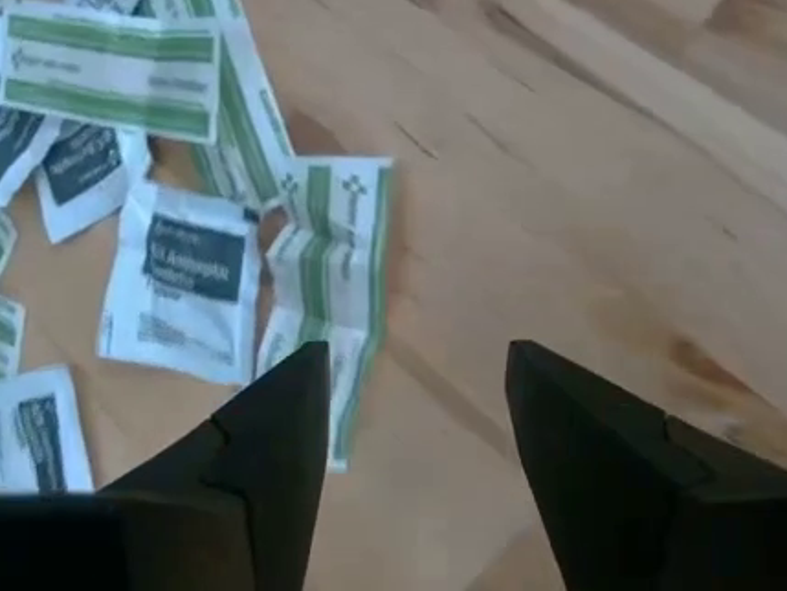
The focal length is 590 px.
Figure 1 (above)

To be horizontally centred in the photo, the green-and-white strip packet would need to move right.
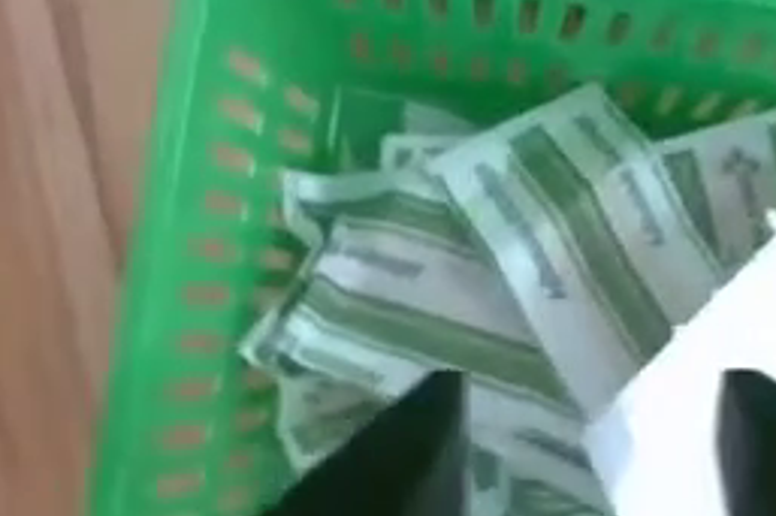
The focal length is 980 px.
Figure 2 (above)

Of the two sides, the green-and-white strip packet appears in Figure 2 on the right.
